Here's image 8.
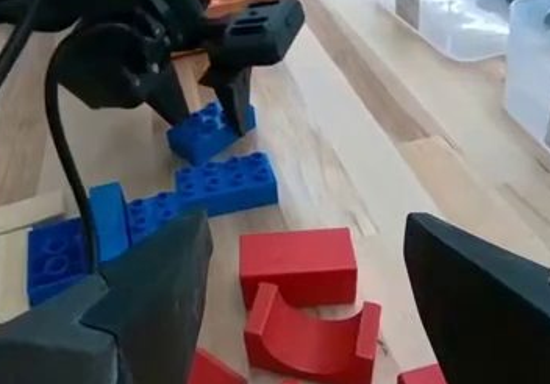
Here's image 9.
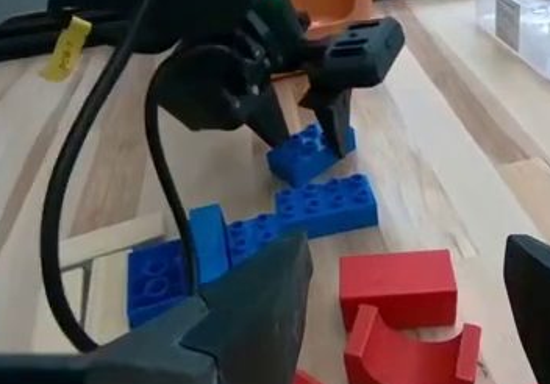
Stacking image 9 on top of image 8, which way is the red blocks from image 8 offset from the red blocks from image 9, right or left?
left
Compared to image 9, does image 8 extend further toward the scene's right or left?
right
